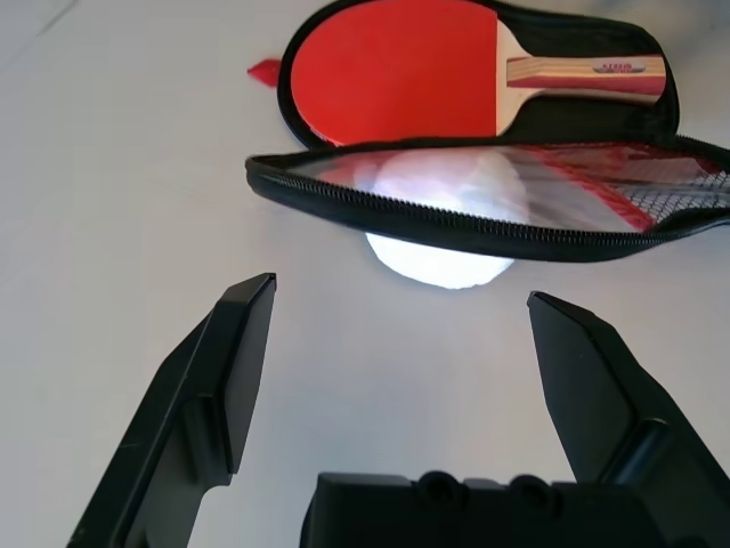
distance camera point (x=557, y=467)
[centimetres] 22.6 cm
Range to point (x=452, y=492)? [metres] 0.060 m
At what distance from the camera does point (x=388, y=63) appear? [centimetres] 32.6 cm
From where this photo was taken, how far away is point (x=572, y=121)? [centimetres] 29.6 cm
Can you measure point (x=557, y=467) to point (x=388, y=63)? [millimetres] 282 mm
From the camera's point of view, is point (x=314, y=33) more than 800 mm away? no
